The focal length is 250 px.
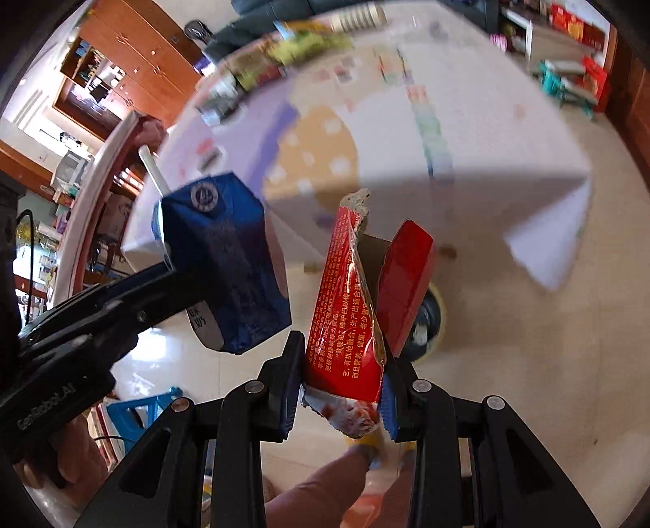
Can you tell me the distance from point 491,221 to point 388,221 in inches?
3.79

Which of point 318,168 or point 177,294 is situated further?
point 318,168

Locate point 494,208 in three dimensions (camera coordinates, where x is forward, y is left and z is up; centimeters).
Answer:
(16.6, -13.0, 5.8)

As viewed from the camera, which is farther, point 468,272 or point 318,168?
point 468,272

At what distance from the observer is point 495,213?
0.562 feet

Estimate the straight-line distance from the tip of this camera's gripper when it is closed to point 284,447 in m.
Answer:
0.950

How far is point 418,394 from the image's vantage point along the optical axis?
71mm

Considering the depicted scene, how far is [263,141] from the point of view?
258 millimetres

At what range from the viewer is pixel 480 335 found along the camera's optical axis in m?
0.678

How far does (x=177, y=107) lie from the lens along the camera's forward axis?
1921 mm

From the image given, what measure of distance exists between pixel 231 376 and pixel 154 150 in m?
1.457

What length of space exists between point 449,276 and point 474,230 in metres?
0.609

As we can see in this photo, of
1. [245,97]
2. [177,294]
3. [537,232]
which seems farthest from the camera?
[245,97]

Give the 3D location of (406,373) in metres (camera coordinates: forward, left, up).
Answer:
(0.086, -0.027, -0.035)

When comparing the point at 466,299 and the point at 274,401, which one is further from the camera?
the point at 466,299

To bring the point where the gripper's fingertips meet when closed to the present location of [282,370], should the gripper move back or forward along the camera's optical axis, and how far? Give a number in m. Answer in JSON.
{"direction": "back", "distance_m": 0.043}

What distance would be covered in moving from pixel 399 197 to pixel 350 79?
0.204 meters

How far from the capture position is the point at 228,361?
101.2 cm

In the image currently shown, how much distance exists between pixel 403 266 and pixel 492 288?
75.4 centimetres

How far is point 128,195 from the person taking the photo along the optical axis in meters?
1.343

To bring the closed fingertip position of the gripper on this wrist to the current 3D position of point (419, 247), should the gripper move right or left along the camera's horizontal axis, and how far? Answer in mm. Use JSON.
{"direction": "right", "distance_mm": 44}

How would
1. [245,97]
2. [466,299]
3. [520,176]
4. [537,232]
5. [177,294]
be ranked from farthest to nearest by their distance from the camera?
[466,299] > [245,97] > [537,232] > [520,176] > [177,294]

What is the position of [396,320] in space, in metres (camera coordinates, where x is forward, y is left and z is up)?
(0.110, -0.029, -0.019)

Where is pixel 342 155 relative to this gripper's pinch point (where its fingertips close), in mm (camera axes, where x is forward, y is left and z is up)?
(77, -7, 149)

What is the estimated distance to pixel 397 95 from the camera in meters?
0.207

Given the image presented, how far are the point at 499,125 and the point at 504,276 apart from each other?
0.686 meters

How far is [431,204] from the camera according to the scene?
0.179 m
